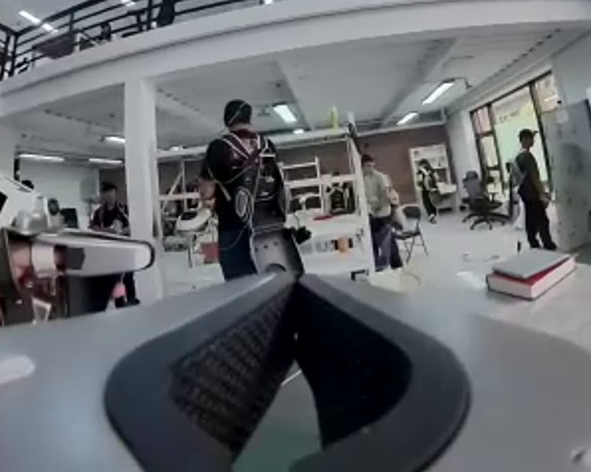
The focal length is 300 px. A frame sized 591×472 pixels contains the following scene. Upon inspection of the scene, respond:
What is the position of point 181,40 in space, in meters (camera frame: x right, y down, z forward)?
(-1.107, -1.740, 2.269)

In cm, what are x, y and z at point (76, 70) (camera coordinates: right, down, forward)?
(-248.9, -162.7, 252.9)

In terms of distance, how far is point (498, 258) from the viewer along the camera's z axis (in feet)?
11.812

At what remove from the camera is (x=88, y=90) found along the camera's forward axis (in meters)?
2.596

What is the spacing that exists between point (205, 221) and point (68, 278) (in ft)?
9.151

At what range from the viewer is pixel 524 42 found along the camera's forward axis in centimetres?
287.1

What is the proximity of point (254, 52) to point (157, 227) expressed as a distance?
6.231 feet

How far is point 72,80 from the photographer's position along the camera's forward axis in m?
2.602

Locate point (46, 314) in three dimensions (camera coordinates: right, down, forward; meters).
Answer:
(-0.218, 0.086, 0.239)

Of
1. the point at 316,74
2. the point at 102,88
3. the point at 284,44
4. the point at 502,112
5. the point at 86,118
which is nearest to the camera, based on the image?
the point at 284,44

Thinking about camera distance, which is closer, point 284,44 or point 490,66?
point 284,44

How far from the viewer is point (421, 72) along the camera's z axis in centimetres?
359.6

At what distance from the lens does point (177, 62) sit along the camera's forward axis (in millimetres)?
2380

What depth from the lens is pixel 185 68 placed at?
238.4 centimetres

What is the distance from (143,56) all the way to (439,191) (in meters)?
5.708

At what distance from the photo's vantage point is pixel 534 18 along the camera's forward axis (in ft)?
6.097

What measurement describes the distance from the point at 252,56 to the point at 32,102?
2.909 meters

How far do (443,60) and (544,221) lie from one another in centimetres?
248.8

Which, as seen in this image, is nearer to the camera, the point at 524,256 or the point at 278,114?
the point at 524,256

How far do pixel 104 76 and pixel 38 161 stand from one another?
4333 millimetres

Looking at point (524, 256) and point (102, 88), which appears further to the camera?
point (102, 88)

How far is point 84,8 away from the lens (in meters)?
2.580

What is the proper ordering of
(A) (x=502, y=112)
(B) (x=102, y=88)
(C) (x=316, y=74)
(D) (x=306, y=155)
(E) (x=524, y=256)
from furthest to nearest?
(D) (x=306, y=155) → (A) (x=502, y=112) → (C) (x=316, y=74) → (B) (x=102, y=88) → (E) (x=524, y=256)
